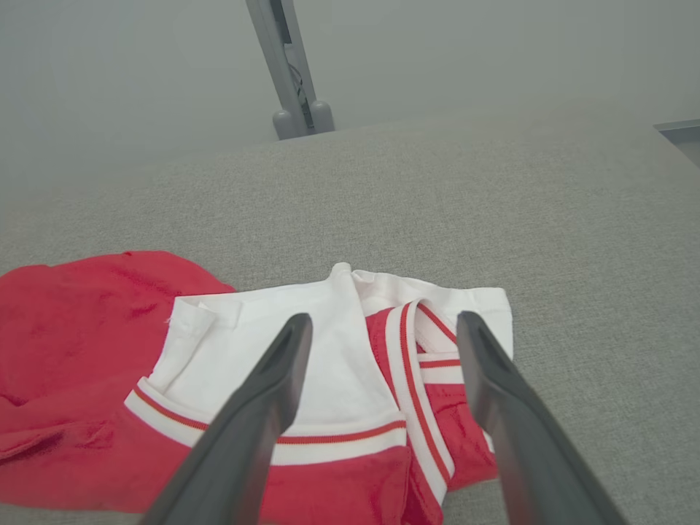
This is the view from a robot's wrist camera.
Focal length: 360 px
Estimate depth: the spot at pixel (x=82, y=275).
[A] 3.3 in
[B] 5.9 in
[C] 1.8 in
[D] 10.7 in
[D] 10.7 in
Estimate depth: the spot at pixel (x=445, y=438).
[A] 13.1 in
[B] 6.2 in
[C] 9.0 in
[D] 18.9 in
[B] 6.2 in
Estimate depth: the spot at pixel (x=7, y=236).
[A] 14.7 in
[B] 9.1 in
[A] 14.7 in
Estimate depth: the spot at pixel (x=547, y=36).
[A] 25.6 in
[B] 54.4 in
[A] 25.6 in
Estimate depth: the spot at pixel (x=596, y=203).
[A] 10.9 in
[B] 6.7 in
[A] 10.9 in
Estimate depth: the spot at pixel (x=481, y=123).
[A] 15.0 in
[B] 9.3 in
[A] 15.0 in
